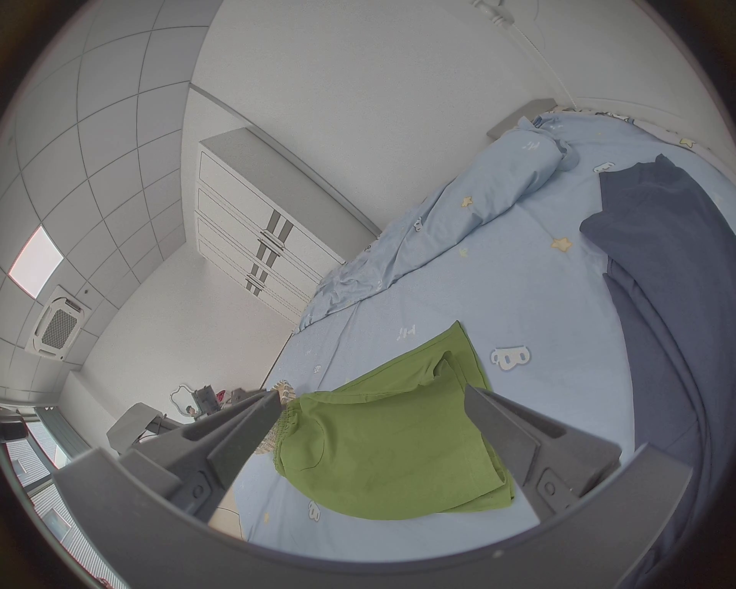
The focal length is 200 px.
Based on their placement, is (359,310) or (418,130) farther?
(418,130)

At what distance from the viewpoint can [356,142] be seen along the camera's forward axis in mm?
1222

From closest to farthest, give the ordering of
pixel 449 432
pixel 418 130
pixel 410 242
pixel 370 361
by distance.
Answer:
pixel 449 432
pixel 370 361
pixel 410 242
pixel 418 130

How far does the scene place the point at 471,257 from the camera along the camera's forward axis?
15.76 inches

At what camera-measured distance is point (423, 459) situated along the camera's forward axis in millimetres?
200

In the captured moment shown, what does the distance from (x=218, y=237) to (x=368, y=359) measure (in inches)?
83.37

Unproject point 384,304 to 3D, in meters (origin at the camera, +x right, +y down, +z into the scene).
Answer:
(0.051, 0.025, 0.587)

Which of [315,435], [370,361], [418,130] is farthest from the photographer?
[418,130]

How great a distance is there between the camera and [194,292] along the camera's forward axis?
2.734m

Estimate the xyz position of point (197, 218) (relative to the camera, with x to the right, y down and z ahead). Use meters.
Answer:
(-1.742, -0.795, 1.578)

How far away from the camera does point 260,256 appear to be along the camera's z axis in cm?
172.2

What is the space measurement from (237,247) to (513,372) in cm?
220.5

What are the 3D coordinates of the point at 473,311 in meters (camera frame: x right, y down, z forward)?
(0.178, 0.027, 0.308)

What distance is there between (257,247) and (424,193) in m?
1.489

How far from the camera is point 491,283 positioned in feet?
1.021

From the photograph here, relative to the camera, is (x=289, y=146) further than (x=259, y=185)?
Yes

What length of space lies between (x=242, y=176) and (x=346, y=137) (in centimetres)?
79.2

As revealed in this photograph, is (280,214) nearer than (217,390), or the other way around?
(280,214)

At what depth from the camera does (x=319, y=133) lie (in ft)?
4.027

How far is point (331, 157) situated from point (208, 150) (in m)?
0.948

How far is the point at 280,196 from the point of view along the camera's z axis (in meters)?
1.277

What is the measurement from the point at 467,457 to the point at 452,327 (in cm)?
19.9

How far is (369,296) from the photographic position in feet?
2.361
